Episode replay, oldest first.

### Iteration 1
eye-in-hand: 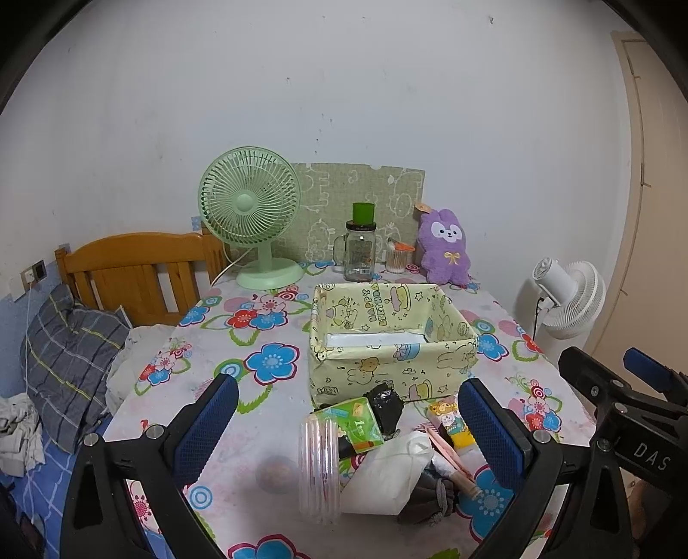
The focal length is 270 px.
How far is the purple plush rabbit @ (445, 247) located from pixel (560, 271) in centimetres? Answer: 42.2 centimetres

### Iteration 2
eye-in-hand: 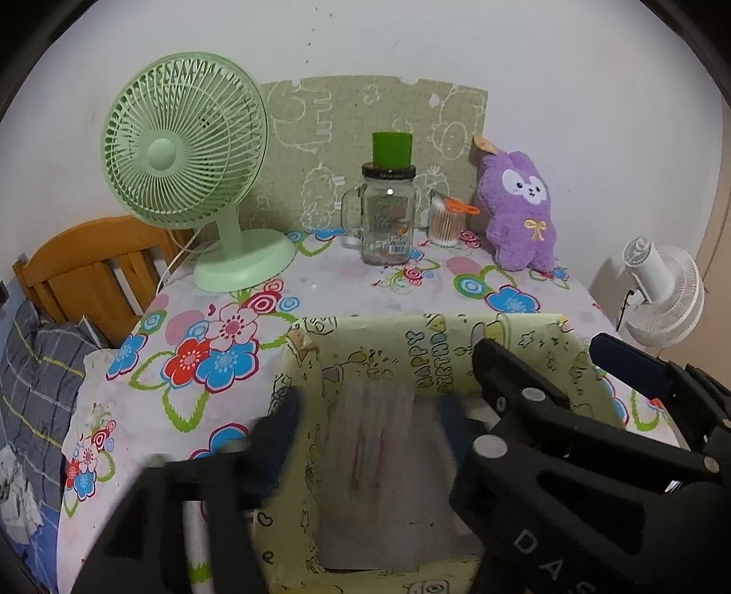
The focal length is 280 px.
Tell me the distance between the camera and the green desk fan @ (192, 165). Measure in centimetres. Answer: 21.0 centimetres
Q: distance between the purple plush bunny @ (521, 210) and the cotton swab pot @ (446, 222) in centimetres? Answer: 12.7 centimetres

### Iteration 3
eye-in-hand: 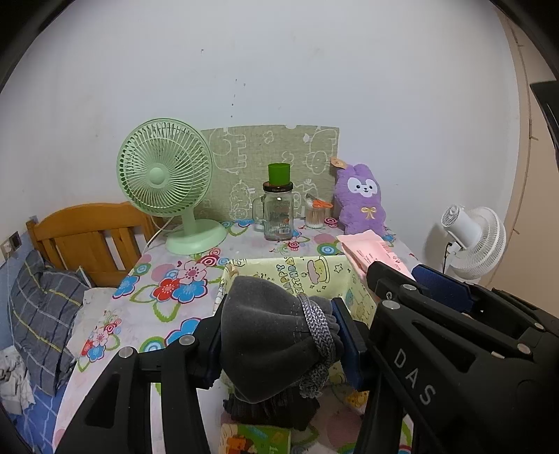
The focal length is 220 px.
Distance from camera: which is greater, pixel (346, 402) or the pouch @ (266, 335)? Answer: pixel (346, 402)
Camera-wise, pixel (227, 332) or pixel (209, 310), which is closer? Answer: pixel (227, 332)
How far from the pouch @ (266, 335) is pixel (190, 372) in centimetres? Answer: 3.2 centimetres
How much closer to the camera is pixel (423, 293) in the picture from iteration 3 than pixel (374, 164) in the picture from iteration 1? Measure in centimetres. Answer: 56.9 centimetres
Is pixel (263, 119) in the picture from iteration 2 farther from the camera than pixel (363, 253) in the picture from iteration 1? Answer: nope
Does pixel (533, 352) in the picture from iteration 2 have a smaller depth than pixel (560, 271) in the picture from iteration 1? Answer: yep
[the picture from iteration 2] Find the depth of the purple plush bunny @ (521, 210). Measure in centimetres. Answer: 36.9 centimetres
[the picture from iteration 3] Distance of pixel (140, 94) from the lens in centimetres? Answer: 42.2 centimetres
